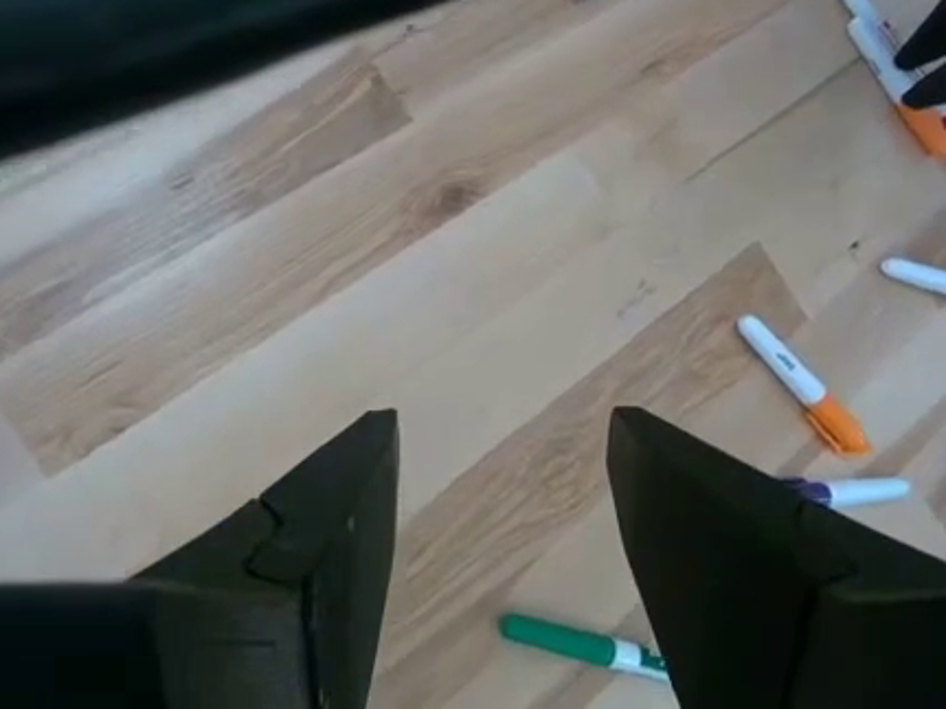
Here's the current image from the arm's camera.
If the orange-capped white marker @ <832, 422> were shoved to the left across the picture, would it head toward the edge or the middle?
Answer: The middle
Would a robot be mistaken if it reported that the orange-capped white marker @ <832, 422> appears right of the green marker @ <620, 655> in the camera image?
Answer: No
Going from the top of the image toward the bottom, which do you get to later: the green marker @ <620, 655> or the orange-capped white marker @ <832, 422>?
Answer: The green marker
